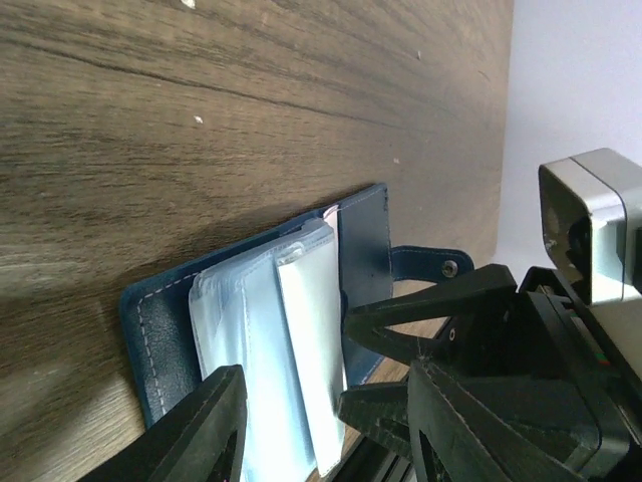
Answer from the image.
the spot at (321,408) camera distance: 0.151 metres
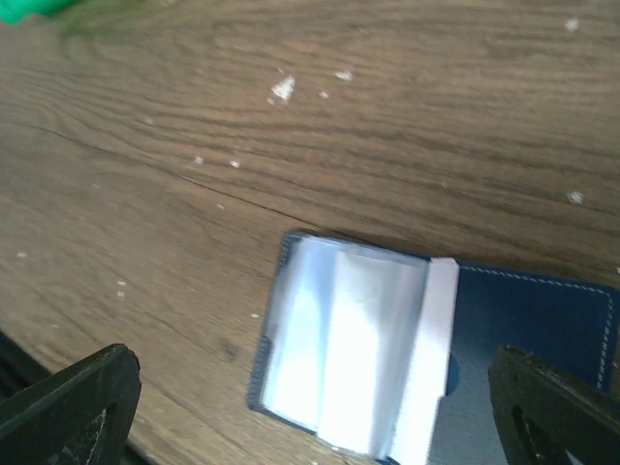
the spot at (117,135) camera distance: 0.316 metres
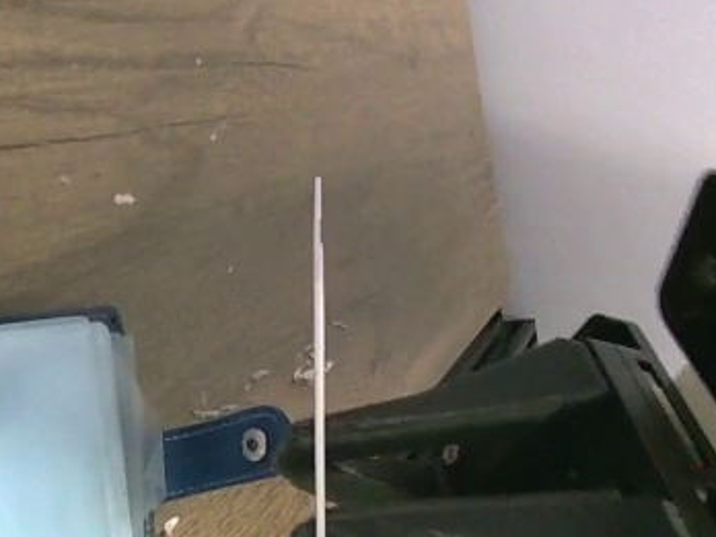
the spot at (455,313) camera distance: 0.555 metres
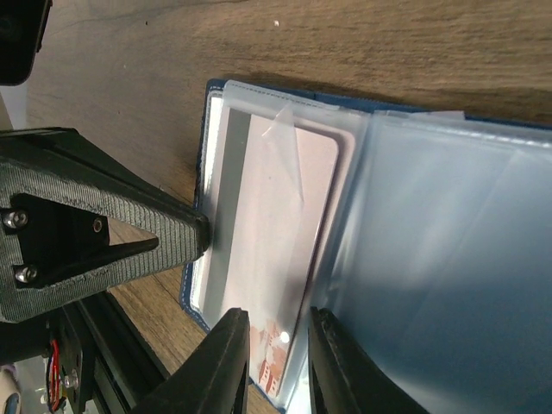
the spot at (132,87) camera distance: 0.203 metres
